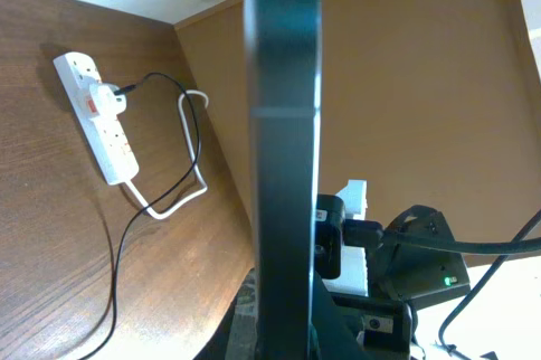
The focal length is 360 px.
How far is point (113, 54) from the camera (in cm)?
67.2
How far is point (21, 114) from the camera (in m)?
0.453
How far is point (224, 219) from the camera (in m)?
0.905
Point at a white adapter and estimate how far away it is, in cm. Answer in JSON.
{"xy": [98, 106], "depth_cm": 51.7}
